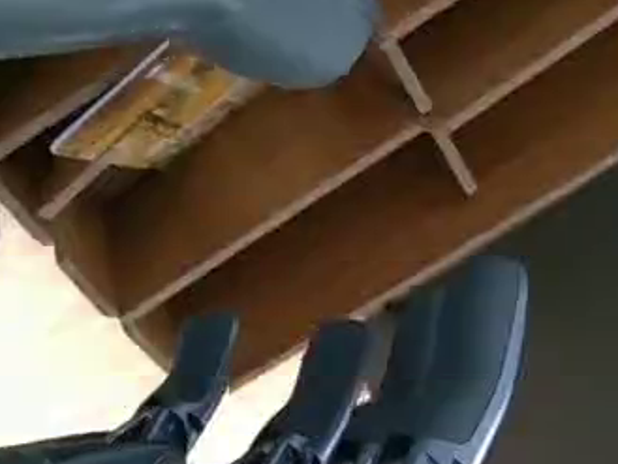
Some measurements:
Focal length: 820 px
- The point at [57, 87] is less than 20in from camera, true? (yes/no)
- Yes.
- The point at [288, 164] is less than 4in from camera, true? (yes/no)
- No.
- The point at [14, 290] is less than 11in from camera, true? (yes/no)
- No.
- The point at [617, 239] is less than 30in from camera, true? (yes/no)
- Yes.
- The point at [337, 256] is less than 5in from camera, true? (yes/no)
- No.
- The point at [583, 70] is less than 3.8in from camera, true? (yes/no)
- No.
